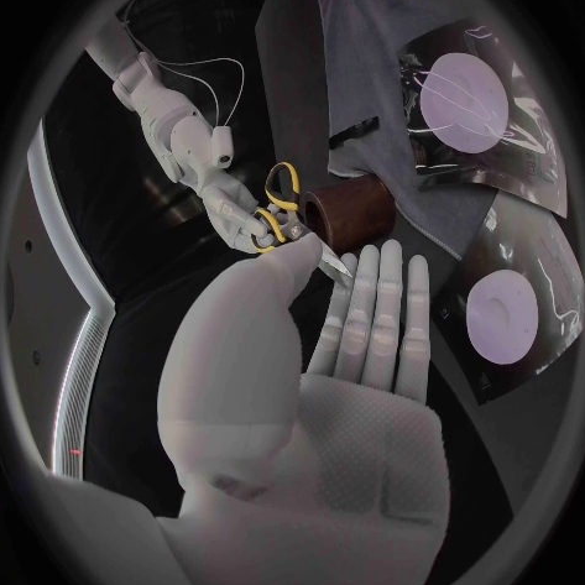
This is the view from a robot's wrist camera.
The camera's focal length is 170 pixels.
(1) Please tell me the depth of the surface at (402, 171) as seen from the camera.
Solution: 15.7 centimetres
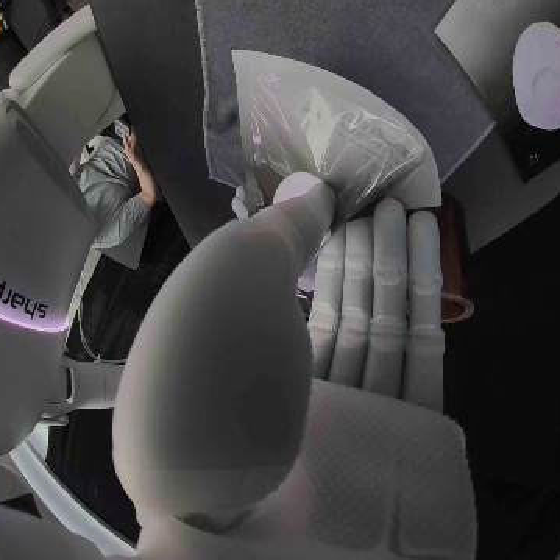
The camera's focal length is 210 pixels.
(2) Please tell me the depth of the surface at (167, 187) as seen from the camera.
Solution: 43.5 centimetres
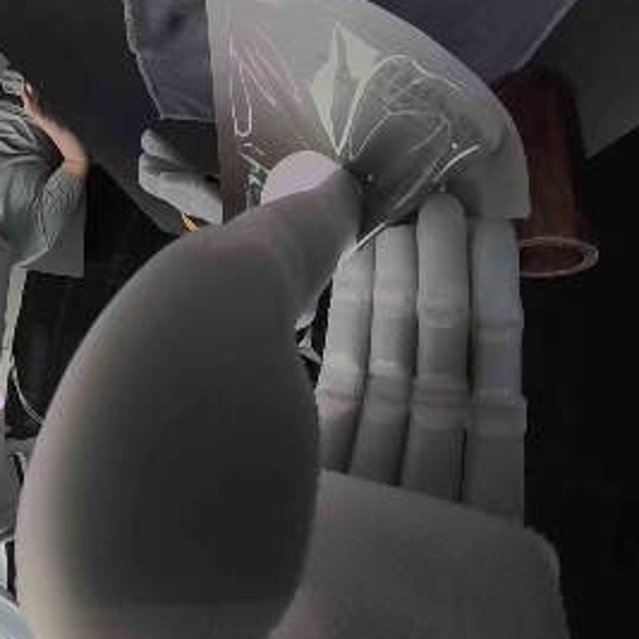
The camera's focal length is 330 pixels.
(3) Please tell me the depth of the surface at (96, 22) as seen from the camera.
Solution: 18.4 centimetres
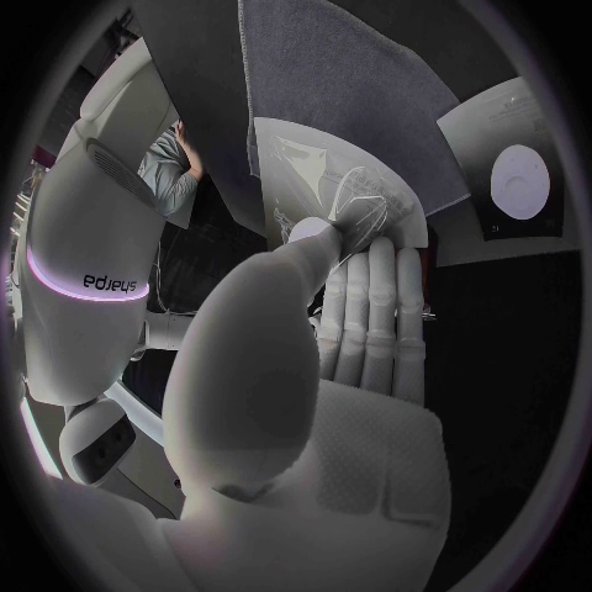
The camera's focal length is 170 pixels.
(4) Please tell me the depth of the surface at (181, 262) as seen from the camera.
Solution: 131.4 centimetres
